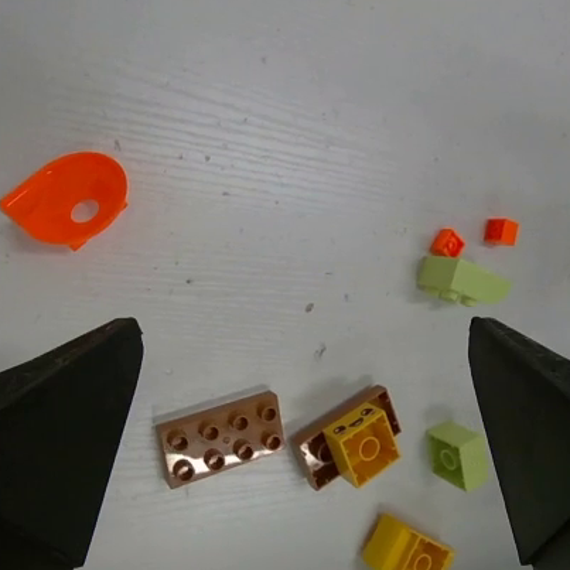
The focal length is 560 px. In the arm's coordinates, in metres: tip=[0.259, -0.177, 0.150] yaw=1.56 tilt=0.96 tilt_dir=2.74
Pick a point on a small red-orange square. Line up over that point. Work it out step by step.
Small red-orange square: pixel (449, 243)
Where the gripper would land: (172, 296)
Error right in the picture: about 0.173 m
Error up in the picture: about 0.026 m
Picture right, in the arm's axes = (cos(yaw), sin(yaw)) = (cos(1.56), sin(1.56)) = (0.011, 1.000)
Picture up, in the arm's axes = (-sin(yaw), cos(yaw)) = (-1.000, 0.011)
Move = error right * picture right + error up * picture up = 0.173 * (0.011, 1.000) + 0.026 * (-1.000, 0.011) = (-0.024, 0.173) m
Goal = tip + move = (0.259, -0.177) + (-0.024, 0.173) = (0.235, -0.004) m
Length of the move = sqrt((-0.024)^2 + 0.173^2) = 0.175 m
Lined up before the move (within 0.02 m)? 0.175 >= 0.02, so no
